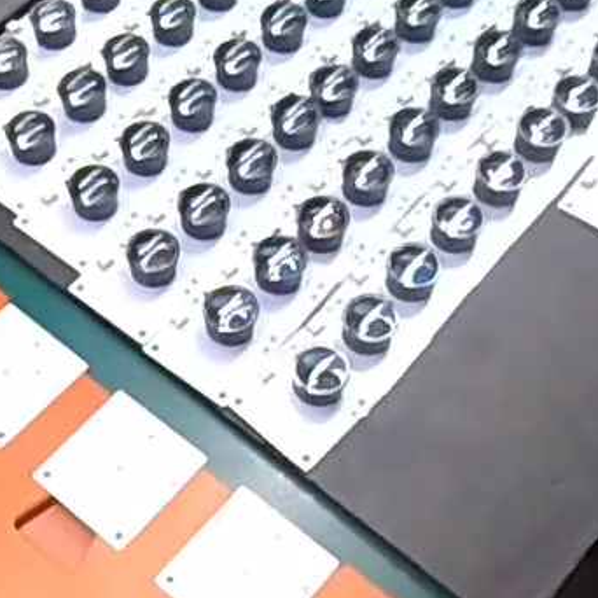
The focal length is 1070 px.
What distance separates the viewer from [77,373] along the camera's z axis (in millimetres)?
397

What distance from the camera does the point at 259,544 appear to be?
1.206 feet

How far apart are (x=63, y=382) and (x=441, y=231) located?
0.182 m

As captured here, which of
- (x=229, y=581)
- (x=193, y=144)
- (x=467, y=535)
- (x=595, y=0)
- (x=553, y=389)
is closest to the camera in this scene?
(x=229, y=581)

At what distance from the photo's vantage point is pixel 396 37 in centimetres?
54.1

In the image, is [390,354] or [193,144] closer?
[390,354]

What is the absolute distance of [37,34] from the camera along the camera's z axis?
1.741 feet

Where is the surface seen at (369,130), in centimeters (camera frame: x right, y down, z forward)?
(3.2, -7.8, 51.2)

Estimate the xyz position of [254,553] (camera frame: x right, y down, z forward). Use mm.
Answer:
(-15, 88, 365)

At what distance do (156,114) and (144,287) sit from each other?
97 mm

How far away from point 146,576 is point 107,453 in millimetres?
48

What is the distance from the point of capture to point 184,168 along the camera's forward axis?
49.3cm

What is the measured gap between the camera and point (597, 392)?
0.453 meters

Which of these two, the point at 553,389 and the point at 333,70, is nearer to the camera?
the point at 553,389

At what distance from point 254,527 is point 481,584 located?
9.0 cm

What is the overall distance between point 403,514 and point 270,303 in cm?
10.6

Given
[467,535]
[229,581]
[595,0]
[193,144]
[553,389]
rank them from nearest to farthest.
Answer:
[229,581]
[467,535]
[553,389]
[193,144]
[595,0]

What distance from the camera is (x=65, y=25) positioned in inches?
20.84

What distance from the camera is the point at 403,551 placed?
40.2 centimetres

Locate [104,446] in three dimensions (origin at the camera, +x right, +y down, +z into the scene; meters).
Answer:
(-0.071, 0.054, 0.382)

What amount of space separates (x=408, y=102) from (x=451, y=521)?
21.2 centimetres

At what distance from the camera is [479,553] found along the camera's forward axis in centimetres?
40.4

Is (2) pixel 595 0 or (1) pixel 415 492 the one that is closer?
(1) pixel 415 492
